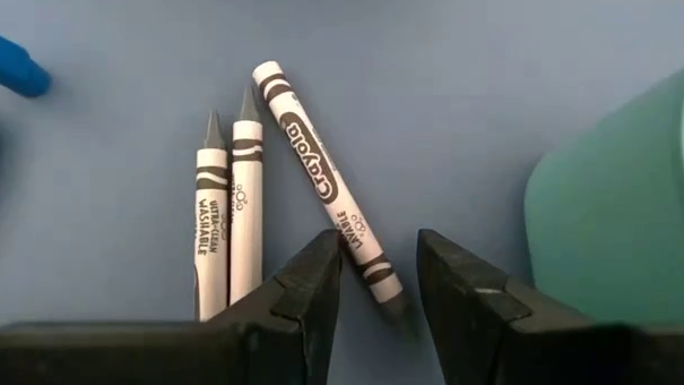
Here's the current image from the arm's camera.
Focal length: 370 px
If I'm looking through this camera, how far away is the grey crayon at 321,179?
106 mm
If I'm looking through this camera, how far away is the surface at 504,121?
121 mm
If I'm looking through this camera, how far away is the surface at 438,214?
114 mm
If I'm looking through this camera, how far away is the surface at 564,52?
128 mm
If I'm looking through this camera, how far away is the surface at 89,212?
101 mm
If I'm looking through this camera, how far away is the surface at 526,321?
60 mm
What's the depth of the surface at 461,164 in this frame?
117 mm
